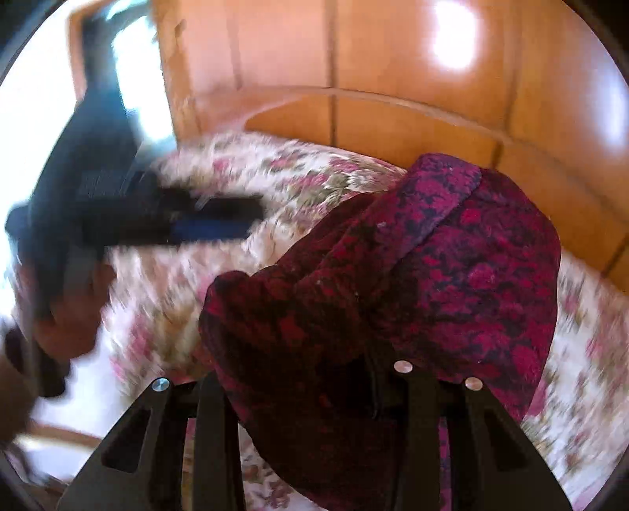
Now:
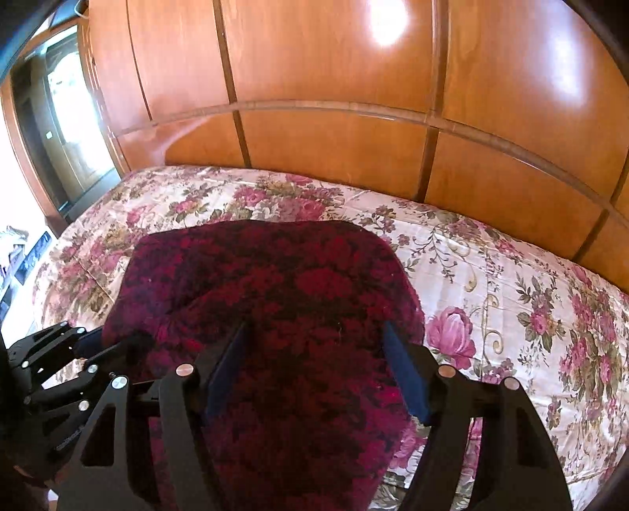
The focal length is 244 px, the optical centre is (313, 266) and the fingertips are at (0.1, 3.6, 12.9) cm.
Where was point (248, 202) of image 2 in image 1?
[344, 169]
